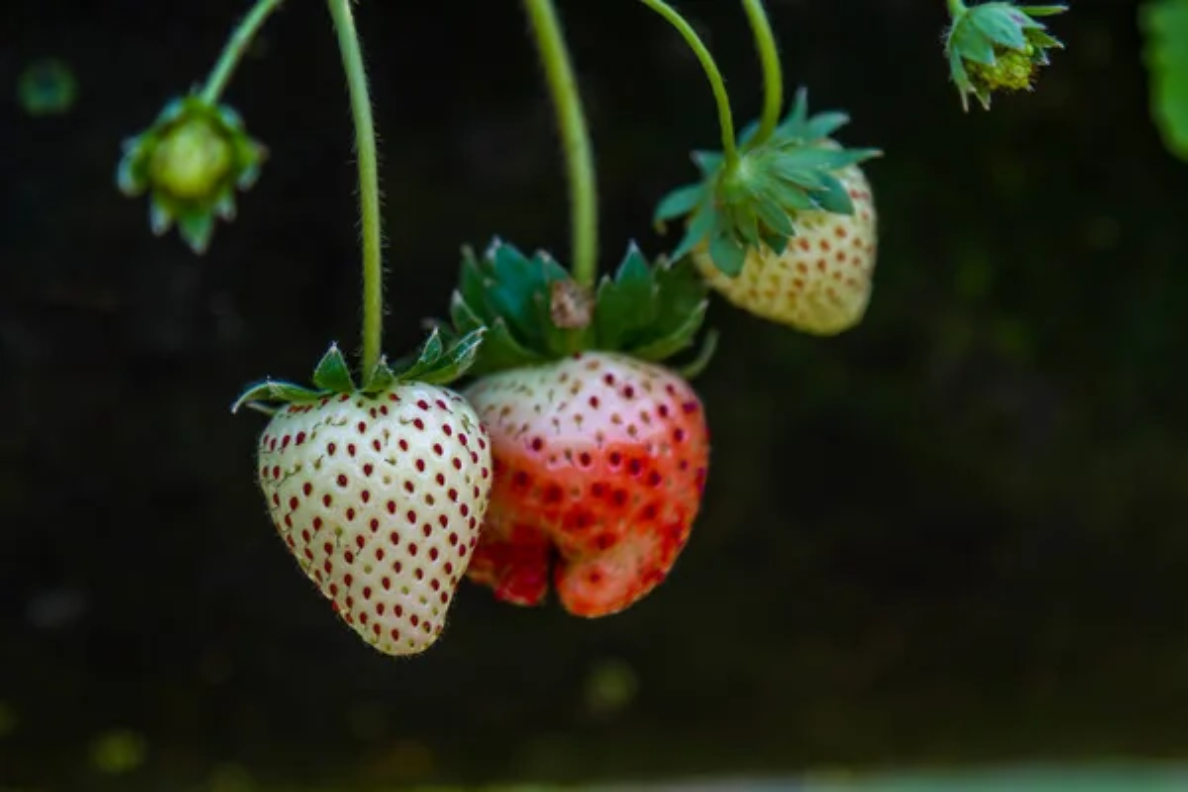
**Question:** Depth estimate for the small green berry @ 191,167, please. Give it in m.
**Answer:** 0.290 m

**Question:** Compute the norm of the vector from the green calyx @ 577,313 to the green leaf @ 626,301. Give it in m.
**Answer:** 0.008 m

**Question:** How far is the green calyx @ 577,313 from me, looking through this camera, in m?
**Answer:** 0.325 m

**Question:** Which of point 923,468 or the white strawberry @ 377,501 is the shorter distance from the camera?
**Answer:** The white strawberry @ 377,501

